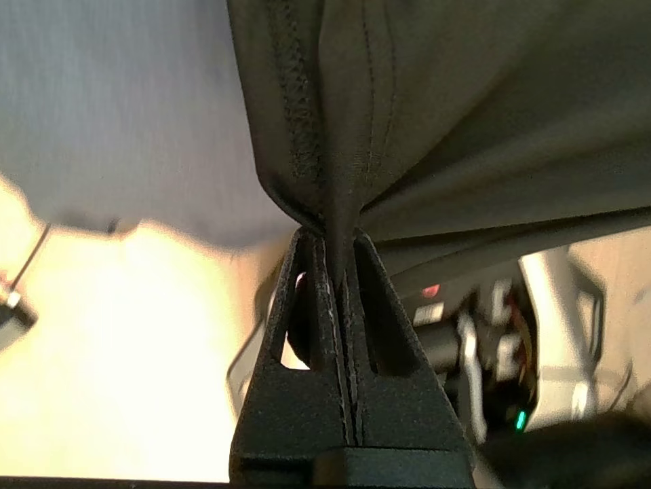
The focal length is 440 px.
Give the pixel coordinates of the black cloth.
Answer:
(466,101)

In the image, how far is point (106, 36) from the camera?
6.89 inches

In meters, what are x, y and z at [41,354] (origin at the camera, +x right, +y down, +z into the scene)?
(-0.531, 0.205, 0.779)

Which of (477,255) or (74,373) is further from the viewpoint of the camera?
(74,373)

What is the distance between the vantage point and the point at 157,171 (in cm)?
20.4

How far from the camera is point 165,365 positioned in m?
0.843

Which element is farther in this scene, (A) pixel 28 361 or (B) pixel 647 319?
(B) pixel 647 319

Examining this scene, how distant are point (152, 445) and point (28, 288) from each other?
40.5cm

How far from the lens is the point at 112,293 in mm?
780

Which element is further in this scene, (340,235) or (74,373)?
(74,373)

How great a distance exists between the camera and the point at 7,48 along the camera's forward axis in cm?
17.5

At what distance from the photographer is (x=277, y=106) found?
10.9 centimetres

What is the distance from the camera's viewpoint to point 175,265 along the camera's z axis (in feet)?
2.604

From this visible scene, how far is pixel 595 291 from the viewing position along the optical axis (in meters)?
0.700

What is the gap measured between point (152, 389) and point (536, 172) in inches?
33.71

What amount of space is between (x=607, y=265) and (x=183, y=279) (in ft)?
2.933

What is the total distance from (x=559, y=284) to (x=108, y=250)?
0.723m

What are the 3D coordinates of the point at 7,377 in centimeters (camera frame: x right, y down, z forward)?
(-59.8, 24.9, 77.5)
